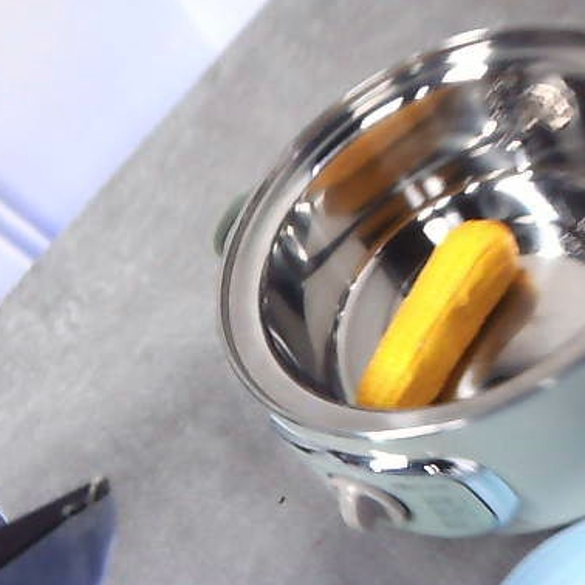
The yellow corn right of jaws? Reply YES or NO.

YES

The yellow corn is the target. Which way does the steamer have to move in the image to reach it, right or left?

left

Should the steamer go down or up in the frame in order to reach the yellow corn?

up

